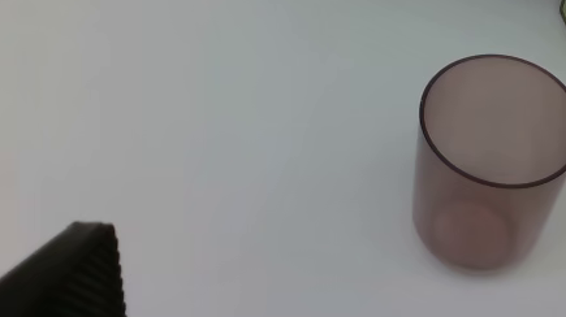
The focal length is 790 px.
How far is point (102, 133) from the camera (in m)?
0.43
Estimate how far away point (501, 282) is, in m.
0.38
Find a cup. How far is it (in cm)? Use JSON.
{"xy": [501, 124], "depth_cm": 37.9}
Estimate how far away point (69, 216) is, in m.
0.39
